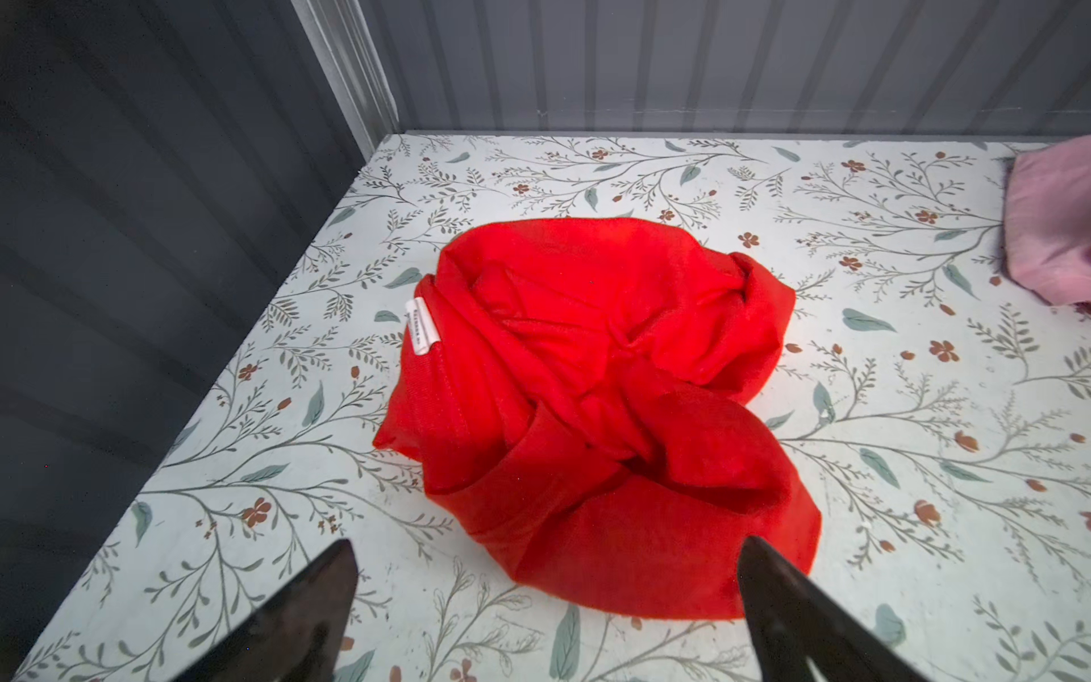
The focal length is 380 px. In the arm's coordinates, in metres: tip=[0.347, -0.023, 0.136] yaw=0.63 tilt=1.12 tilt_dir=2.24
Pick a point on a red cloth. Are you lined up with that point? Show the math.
Red cloth: at (577, 427)
Where the gripper would land if lowered vertically: (561, 603)
Offset right in the picture ≈ 0.011 m
Offset up in the picture ≈ 0.068 m
Picture right, in the arm's axes = (cos(yaw), sin(yaw)) = (cos(0.63), sin(0.63)) = (0.808, 0.589)
Picture up, in the arm's axes = (-sin(yaw), cos(yaw)) = (-0.589, 0.808)
Move = offset right × picture right + offset up × picture up = 0.011 × (0.808, 0.589) + 0.068 × (-0.589, 0.808) = (-0.031, 0.061) m
Target = tip + move = (0.347, -0.023) + (-0.031, 0.061) = (0.316, 0.038) m
Distance to move = √((-0.031)² + 0.061²) = 0.068 m
Lined up (within 0.02 m)? 0.068 ≥ 0.02, so no
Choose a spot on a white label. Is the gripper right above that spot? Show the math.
White label: at (422, 328)
Where the gripper would land if lowered vertically: (561, 603)
Offset right in the picture ≈ -0.059 m
Offset up in the picture ≈ 0.099 m
Picture right, in the arm's axes = (cos(yaw), sin(yaw)) = (cos(0.63), sin(0.63)) = (0.808, 0.589)
Picture up, in the arm's axes = (-sin(yaw), cos(yaw)) = (-0.589, 0.808)
Move = offset right × picture right + offset up × picture up = -0.059 × (0.808, 0.589) + 0.099 × (-0.589, 0.808) = (-0.106, 0.045) m
Target = tip + move = (0.347, -0.023) + (-0.106, 0.045) = (0.241, 0.022) m
Distance to move = √((-0.106)² + 0.045²) = 0.115 m
Lined up (within 0.02 m)? 0.115 ≥ 0.02, so no
